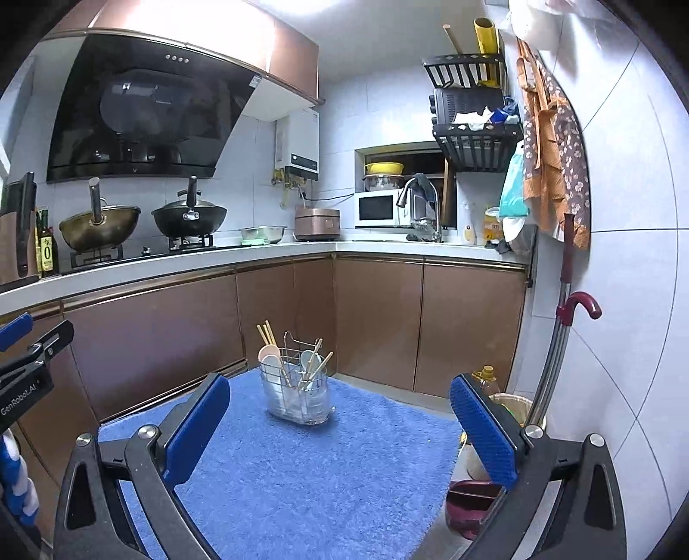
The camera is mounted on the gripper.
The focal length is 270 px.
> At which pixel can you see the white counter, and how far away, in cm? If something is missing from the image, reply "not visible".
215,258, 72.0 cm
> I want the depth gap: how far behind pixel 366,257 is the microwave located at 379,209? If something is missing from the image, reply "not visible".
44.2 cm more distance.
